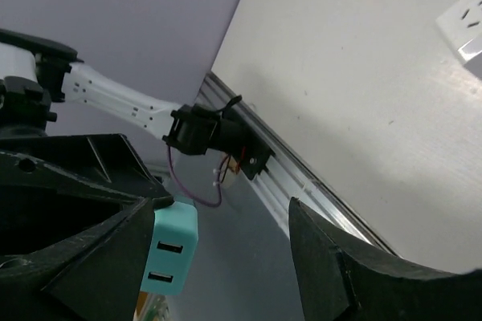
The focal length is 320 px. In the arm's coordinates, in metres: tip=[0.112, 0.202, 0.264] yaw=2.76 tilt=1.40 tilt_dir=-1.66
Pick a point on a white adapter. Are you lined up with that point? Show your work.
White adapter: at (459, 24)
Going straight down, the gripper lands at: (478, 240)
Offset right in the image ≈ 0.052 m (as if seen from straight overhead; perspective puts the point's pixel left of the landing spot)
Offset up in the image ≈ 0.169 m
Image right, in the arm's axes = (cos(yaw), sin(yaw)) = (cos(2.76), sin(2.76)) = (-0.928, 0.372)
Image up, in the arm's axes = (-sin(yaw), cos(yaw)) = (-0.372, -0.928)
Move = offset right · image right + offset up · image up = 0.052 · (-0.928, 0.372) + 0.169 · (-0.372, -0.928) = (-0.111, -0.137) m
New position = tip + move = (0.112, 0.202) + (-0.111, -0.137) = (0.001, 0.065) m
Length of the move = √((-0.111)² + (-0.137)²) = 0.176 m
Lined up (within 0.02 m)? 0.176 ≥ 0.02, so no
